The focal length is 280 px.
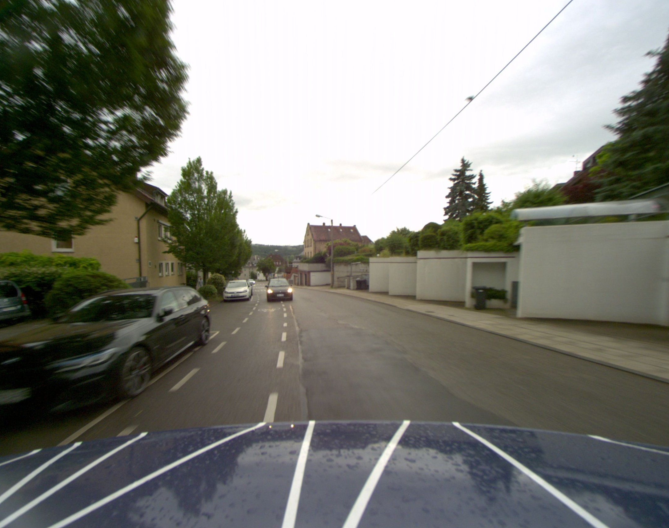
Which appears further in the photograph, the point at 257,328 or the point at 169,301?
the point at 257,328

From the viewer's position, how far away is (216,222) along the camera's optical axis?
20.8 meters

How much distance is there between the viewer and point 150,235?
17725 mm

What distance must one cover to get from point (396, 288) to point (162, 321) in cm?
1681

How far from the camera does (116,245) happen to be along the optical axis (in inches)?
653

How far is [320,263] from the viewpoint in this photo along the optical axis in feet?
153

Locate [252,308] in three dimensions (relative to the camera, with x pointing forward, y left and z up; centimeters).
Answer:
(1514, 464, -246)

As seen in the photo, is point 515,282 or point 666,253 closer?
point 666,253

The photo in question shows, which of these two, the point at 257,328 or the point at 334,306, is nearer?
the point at 257,328

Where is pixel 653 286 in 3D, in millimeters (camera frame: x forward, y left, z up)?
(8126, -8399, -639)

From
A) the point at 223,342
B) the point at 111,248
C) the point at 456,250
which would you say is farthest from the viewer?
the point at 111,248

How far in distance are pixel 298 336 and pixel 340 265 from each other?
987 inches

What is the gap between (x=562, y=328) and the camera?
8.07 metres

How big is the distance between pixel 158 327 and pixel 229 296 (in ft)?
47.5

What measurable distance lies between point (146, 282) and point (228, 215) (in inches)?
266

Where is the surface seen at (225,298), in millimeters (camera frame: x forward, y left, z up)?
(21744, 8863, -2791)

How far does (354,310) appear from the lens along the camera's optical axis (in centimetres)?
1195

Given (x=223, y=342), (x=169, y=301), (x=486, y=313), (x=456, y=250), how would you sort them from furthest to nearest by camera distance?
(x=456, y=250)
(x=486, y=313)
(x=223, y=342)
(x=169, y=301)

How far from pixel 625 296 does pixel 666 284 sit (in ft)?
2.73

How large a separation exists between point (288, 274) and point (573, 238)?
65.0 meters

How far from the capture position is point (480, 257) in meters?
11.9

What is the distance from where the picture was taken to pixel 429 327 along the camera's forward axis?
27.4ft

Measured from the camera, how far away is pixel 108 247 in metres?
16.5
